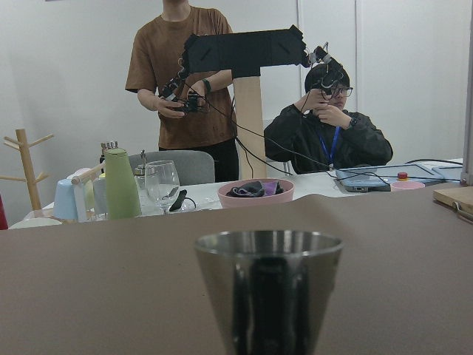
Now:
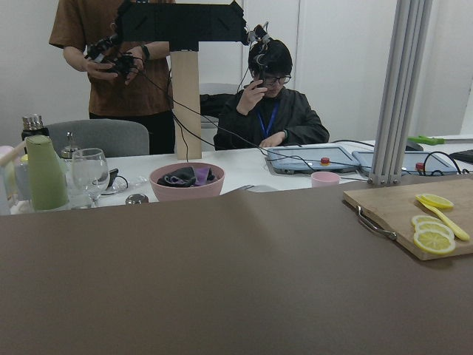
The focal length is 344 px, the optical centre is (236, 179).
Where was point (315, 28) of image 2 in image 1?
[375, 58]
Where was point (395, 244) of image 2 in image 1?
out of view
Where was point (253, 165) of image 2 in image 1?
[322, 186]
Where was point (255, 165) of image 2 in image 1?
[323, 186]
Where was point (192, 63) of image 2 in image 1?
[255, 88]
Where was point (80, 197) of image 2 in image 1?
[152, 209]
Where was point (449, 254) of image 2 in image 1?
out of view
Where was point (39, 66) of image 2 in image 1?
[115, 114]
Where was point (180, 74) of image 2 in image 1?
[243, 98]
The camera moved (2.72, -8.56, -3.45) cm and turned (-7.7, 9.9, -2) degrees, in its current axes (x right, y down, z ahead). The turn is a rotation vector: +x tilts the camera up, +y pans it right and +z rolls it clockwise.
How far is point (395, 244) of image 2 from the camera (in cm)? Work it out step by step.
Match in image 1: out of view, so can't triangulate
Depth ≈ 56.8 cm
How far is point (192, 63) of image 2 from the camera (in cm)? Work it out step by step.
Match in image 1: (255, 88)
Lens distortion: small
Without the rotation = (255, 88) rotated by (7.7, -9.9, 2) degrees = (199, 35)
Disparity in y = 35 - 63 = -28 px
Pixels from centre = 35 - 179 = -144 px
Depth = (focal length * move down - pixels from centre * move ahead) / disparity = (344 * (-8.56) - (-144) * (-3.45)) / (-28) = (-2944.64 - 496.8) / (-28) = -3441.44 / (-28) = 122.9 cm
